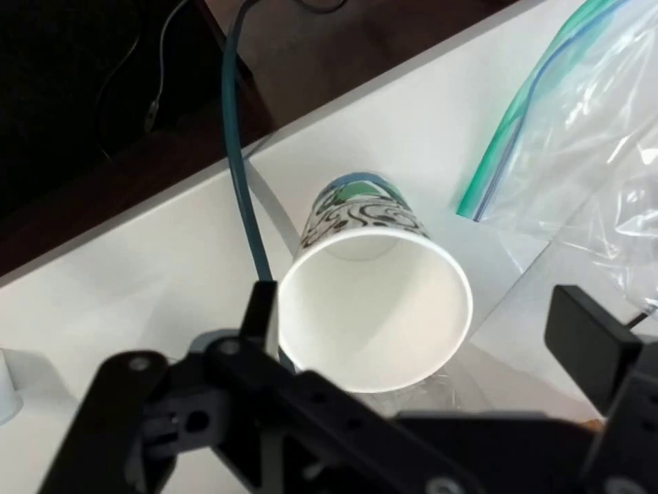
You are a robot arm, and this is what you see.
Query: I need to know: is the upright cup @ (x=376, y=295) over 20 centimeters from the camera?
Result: Yep.
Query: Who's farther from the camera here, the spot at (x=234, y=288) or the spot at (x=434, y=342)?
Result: The spot at (x=234, y=288).
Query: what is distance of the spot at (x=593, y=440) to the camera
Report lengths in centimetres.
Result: 8.7 centimeters.
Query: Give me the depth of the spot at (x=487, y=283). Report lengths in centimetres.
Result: 34.3 centimeters.
